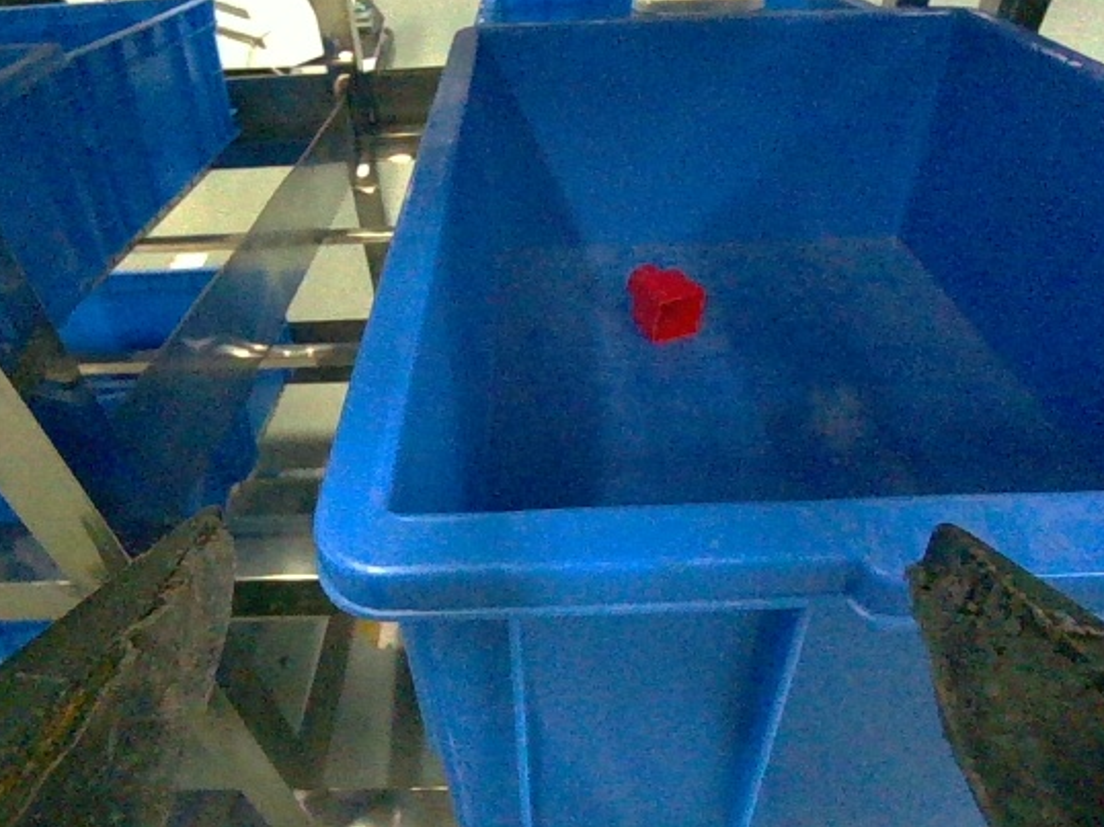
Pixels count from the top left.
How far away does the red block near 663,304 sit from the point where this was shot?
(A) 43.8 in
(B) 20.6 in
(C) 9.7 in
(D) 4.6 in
(B)
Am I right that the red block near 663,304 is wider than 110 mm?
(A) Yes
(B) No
(B)
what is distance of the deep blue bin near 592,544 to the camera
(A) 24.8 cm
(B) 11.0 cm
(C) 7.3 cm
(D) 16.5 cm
(D)
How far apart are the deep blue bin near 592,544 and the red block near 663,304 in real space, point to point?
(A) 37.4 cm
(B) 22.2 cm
(A)
